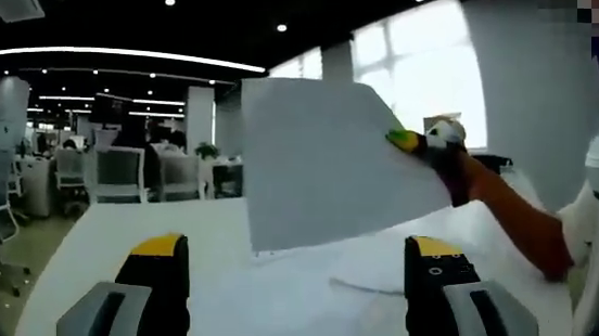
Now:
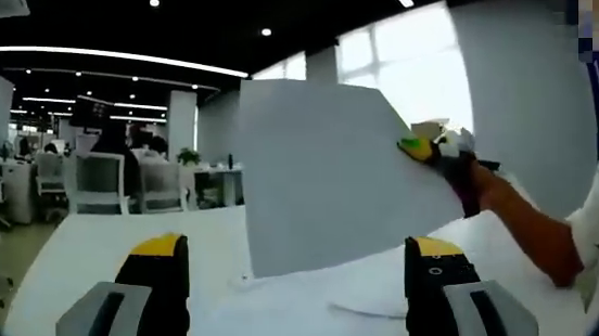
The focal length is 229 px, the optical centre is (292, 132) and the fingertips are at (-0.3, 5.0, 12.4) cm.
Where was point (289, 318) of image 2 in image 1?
[292, 289]
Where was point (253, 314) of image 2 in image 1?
[258, 289]
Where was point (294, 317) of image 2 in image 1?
[297, 288]
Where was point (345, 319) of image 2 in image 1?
[345, 293]
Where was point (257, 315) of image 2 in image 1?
[262, 290]
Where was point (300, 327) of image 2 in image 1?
[302, 297]
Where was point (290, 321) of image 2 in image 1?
[293, 291]
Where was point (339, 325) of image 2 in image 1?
[339, 299]
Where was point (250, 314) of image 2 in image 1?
[254, 289]
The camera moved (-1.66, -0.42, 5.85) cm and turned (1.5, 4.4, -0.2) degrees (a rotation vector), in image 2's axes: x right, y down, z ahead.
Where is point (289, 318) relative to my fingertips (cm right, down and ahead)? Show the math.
Same point in image 1: (292, 289)
Lens distortion: too large to triangulate
Estimated depth ≈ 25.4 cm
Right of the camera ≈ -0.4 cm
Down from the camera ≈ 27.3 cm
From the fingertips = (right, down, depth) − fingertips = (-0.4, 27.3, 25.4) − (-0.3, 5.0, 12.4) = (-0.1, 22.3, 13.0) cm
Between the fingers? no
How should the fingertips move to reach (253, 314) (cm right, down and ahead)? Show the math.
Same point in image 1: (258, 289)
Lens distortion: too large to triangulate
Estimated depth ≈ 26.0 cm
Right of the camera ≈ -5.9 cm
Down from the camera ≈ 27.5 cm
From the fingertips = (right, down, depth) − fingertips = (-5.9, 27.5, 26.0) − (-0.3, 5.0, 12.4) = (-5.6, 22.5, 13.6) cm
Between the fingers? no
